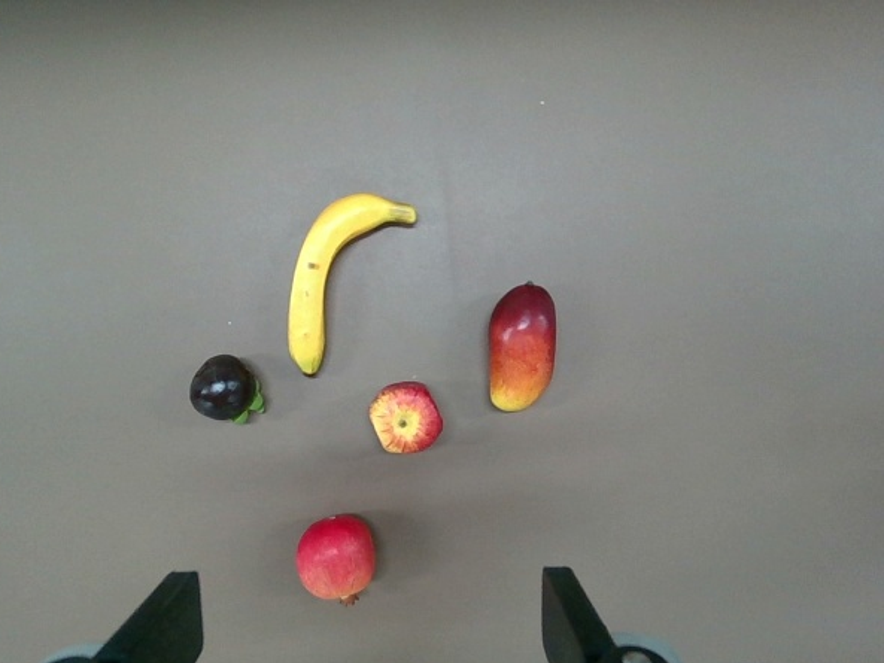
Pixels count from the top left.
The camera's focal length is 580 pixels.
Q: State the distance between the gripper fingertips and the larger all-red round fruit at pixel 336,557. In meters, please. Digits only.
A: 0.395
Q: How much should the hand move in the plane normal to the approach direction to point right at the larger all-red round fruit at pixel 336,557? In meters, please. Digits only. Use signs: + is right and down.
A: -0.061, 0.150
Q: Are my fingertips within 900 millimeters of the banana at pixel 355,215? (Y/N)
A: Y
